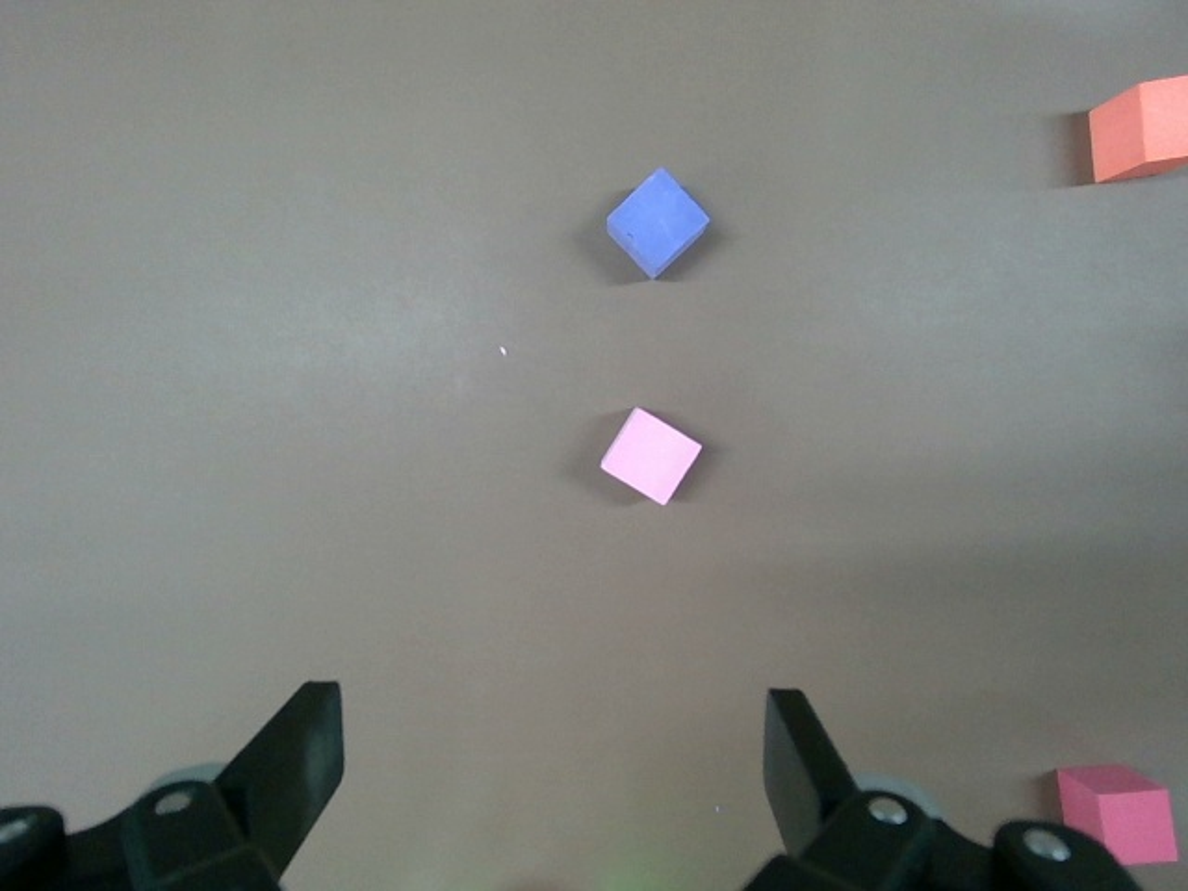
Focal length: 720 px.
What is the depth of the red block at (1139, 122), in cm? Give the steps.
True size ≈ 7.4 cm
Edge pixels: (1135, 86), (1147, 176)
Size in pixels = √((1147 - 1135)² + (176 - 86)²) = 91 px
Depth = focal length · true size / size in pixels = 720 · 7.4 / 91 = 58.5 cm
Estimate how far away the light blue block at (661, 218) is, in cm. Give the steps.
True size ≈ 6.7 cm
Edge pixels: (628, 252), (687, 193)
Size in pixels = √((687 - 628)² + (252 - 193)²) = 83 px
Depth = focal length · true size / size in pixels = 720 · 6.7 / 83 = 58.1 cm
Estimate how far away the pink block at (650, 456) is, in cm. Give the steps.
True size ≈ 6.3 cm
Edge pixels: (618, 436), (683, 476)
Size in pixels = √((683 - 618)² + (476 - 436)²) = 76 px
Depth = focal length · true size / size in pixels = 720 · 6.3 / 76 = 59.7 cm
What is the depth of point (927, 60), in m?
0.628
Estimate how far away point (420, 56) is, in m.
0.630
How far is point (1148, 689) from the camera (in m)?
0.674
